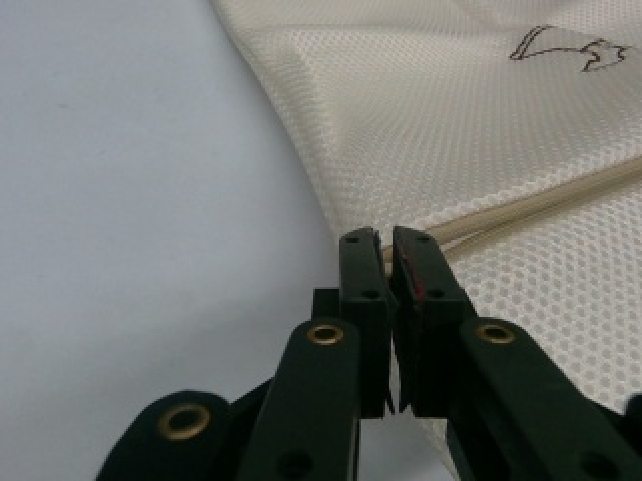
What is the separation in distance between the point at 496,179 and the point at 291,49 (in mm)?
132

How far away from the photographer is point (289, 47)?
233 mm

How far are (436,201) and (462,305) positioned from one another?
89mm

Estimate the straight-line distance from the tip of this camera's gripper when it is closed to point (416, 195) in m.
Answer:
0.060

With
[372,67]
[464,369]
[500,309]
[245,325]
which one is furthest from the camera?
[372,67]

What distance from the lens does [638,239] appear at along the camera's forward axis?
0.523 ft

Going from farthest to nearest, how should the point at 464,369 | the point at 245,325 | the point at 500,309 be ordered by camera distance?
1. the point at 245,325
2. the point at 500,309
3. the point at 464,369

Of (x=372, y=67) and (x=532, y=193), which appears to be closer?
(x=532, y=193)

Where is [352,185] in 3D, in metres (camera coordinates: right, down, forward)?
(0.012, -0.022, 0.171)

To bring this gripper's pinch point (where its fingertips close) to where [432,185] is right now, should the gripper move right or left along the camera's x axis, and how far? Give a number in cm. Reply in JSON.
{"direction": "right", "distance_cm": 2.9}

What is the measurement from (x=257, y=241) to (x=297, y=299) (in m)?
0.033

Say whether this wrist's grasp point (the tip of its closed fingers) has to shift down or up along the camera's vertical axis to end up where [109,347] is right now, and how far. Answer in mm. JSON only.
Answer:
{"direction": "down", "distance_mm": 33}

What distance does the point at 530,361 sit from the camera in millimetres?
63

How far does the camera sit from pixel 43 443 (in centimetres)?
15.1

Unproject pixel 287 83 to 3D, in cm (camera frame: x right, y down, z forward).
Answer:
(-1.6, -7.6, 21.2)

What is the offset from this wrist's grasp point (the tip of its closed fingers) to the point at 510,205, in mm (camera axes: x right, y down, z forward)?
(55, -20, 44)

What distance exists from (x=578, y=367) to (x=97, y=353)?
6.55 inches

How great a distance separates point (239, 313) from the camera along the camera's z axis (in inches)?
7.17

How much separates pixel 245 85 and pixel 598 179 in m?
0.185

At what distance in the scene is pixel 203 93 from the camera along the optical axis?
242 mm

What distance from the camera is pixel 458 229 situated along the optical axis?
14.8cm

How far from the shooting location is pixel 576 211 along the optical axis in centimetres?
16.3

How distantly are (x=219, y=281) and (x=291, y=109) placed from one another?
0.283 ft

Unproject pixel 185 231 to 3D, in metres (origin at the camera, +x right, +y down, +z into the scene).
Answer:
(-0.060, -0.004, 0.198)

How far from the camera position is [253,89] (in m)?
0.249

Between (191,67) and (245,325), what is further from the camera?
(191,67)

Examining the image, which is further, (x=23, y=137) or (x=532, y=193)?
(x=23, y=137)
